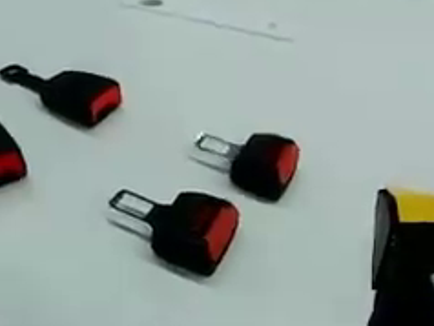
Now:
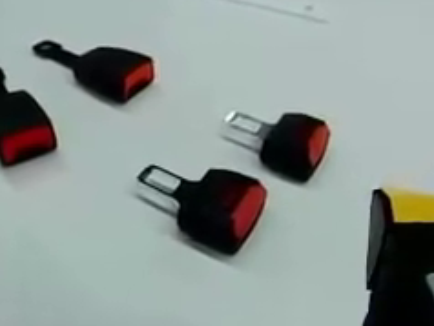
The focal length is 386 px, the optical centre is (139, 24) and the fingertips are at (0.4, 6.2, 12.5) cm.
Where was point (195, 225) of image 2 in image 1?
[169, 248]
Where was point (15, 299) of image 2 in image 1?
out of view
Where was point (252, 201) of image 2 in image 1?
[225, 222]
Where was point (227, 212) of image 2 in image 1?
[200, 234]
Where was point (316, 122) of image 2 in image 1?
[285, 142]
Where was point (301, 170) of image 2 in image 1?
[272, 190]
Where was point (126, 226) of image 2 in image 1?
[100, 251]
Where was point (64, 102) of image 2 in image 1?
[32, 128]
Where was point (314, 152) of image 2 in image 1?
[284, 171]
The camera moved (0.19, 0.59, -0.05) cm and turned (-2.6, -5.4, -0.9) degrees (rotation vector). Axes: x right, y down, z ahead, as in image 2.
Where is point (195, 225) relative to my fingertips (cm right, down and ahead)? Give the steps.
Match in image 1: (169, 248)
Lens distortion: too large to triangulate
Estimated depth ~ 22.0 cm
Right of the camera ~ 3.6 cm
Down from the camera ~ 12.9 cm
From the fingertips = (right, down, depth) - fingertips = (3.6, 12.9, 22.0) - (0.4, 6.2, 12.5) = (3.2, 6.7, 9.5) cm
Would closing now pinch that exact spot? no
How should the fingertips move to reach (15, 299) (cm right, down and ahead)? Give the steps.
Match in image 1: out of view, so can't triangulate
Estimated depth ~ 17.9 cm
Right of the camera ~ -7.4 cm
Down from the camera ~ 16.6 cm
From the fingertips = (right, down, depth) - fingertips = (-7.4, 16.6, 17.9) - (0.4, 6.2, 12.5) = (-7.8, 10.4, 5.4) cm
Would closing now pinch that exact spot? no
